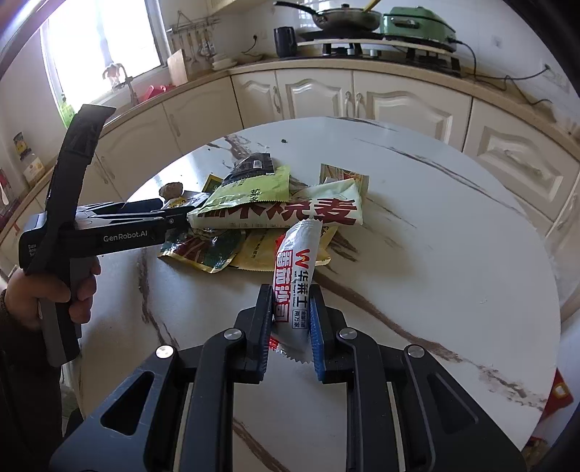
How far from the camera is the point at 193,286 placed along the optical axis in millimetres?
170

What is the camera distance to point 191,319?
150mm

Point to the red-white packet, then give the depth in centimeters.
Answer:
(295,280), 10.8 centimeters

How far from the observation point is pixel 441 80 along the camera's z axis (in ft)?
1.318

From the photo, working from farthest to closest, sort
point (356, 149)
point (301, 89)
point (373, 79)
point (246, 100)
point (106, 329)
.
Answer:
point (246, 100) > point (301, 89) > point (373, 79) > point (356, 149) > point (106, 329)

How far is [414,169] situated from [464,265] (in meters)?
0.142

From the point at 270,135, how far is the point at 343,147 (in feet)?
0.418

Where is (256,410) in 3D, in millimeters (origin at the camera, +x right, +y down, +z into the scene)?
(-18, 105, 103)

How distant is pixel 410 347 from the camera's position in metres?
0.065

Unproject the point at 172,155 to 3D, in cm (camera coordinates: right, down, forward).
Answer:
(-64.1, -44.0, 108.9)

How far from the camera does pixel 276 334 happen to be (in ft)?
0.349

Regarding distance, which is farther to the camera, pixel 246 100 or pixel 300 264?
pixel 246 100

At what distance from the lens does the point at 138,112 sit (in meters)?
0.824

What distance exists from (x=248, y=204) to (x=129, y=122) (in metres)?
1.129

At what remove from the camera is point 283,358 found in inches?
4.90

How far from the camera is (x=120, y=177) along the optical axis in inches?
36.05

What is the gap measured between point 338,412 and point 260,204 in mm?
151

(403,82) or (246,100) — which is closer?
(403,82)
